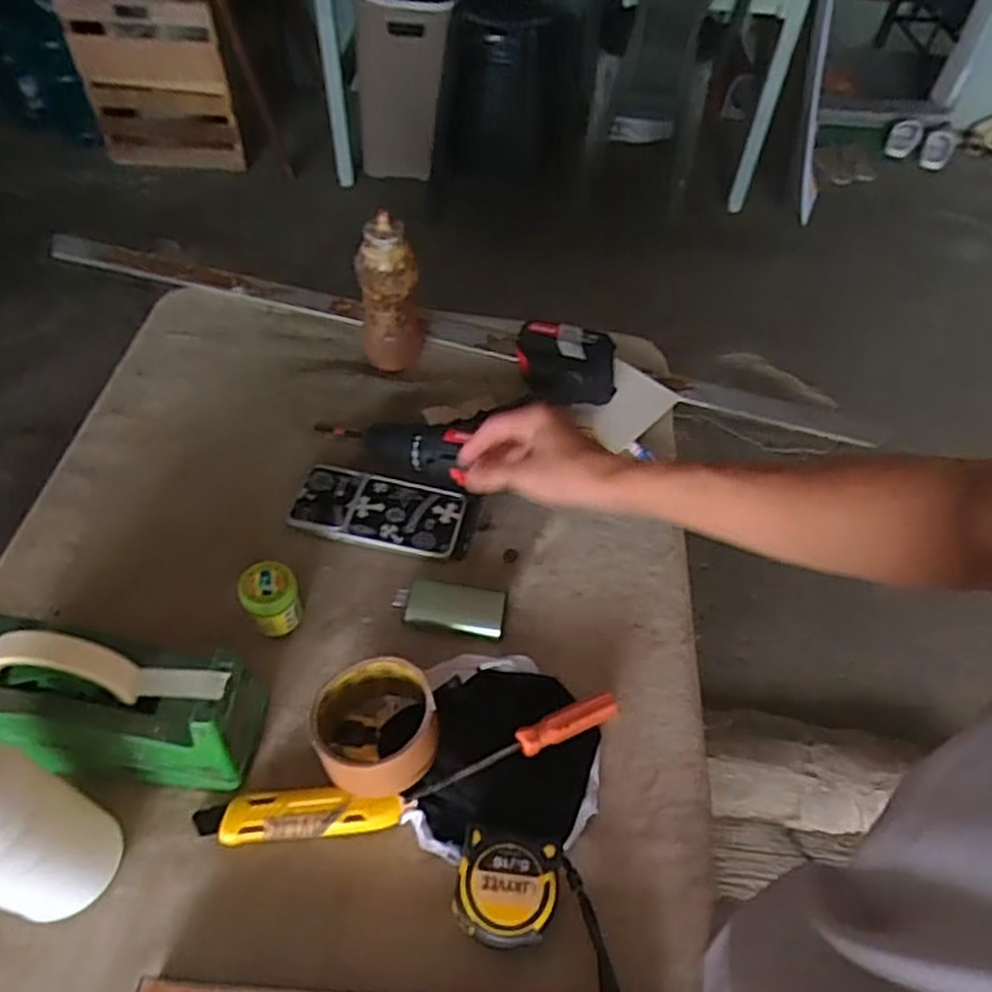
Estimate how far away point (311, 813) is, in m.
0.50
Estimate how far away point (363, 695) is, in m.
0.50
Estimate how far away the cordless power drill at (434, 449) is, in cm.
73.7
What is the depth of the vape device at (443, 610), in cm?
62.0
